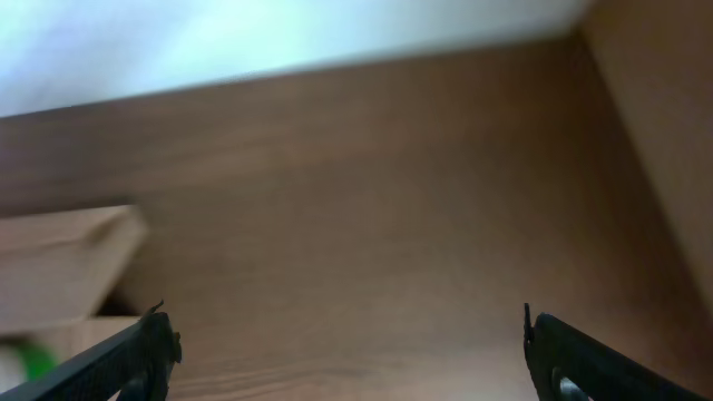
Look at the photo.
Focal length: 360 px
Can you tell me which is farther away, the spot at [20, 233] or the spot at [575, 67]?
the spot at [575, 67]

For my depth test, please say which of the spot at [589, 131] and the spot at [691, 316] is the farther object.
the spot at [589, 131]

What is the distance between the camera and the spot at [154, 209]?
approximately 0.470 m

What depth would a depth sensor at the camera report for the spot at [192, 258]?
approximately 0.451 m

So how far is the spot at [20, 233] from the spot at [691, 316]?
approximately 0.843 m

Guess how far the spot at [96, 295] is from the lens.
approximately 0.361 m

